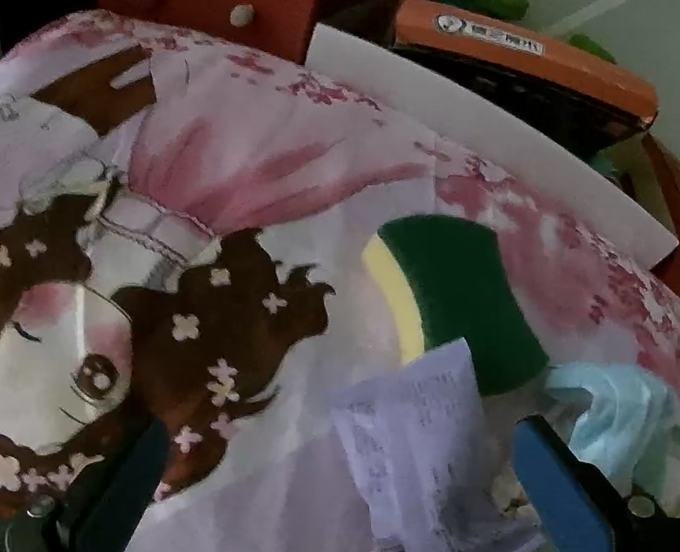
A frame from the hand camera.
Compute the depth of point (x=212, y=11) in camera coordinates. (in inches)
About 13.9 in.
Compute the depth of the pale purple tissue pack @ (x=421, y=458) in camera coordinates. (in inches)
About 5.0 in.
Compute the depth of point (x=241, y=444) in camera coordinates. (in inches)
About 6.0 in.
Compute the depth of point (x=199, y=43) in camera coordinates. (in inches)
About 12.4 in.
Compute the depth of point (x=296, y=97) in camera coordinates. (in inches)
About 11.7 in.
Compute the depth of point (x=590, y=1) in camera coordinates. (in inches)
About 16.4 in.
